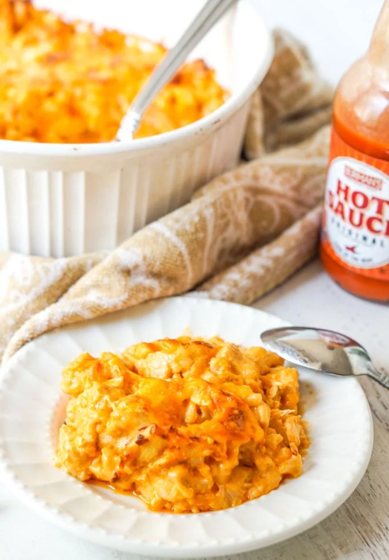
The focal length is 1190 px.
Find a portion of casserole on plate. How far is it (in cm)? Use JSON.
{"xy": [182, 424], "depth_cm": 53.9}
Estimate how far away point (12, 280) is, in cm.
64.8
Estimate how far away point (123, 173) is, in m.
0.65
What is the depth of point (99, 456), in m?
0.54
